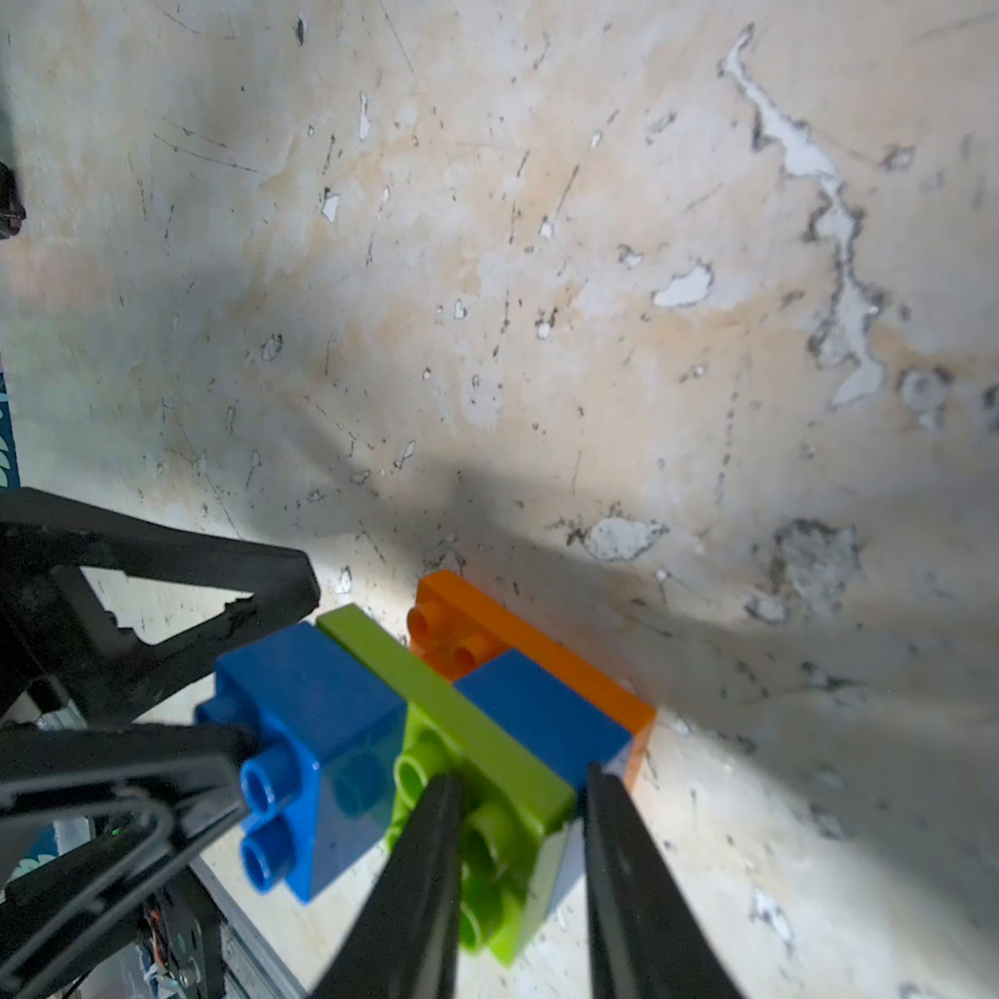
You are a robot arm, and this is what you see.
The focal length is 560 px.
To line the gripper up with the orange brick at pixel column 464, row 629, it needs to move 1.0 centimetres to the left.
The separation between the fingertips and the blue brick at pixel column 320, row 709 measures 3.6 centimetres.
For a straight-on approach to the lime-green brick at pixel column 519, row 799, shift the end effector 0.2 centimetres to the right and 1.0 centimetres up.
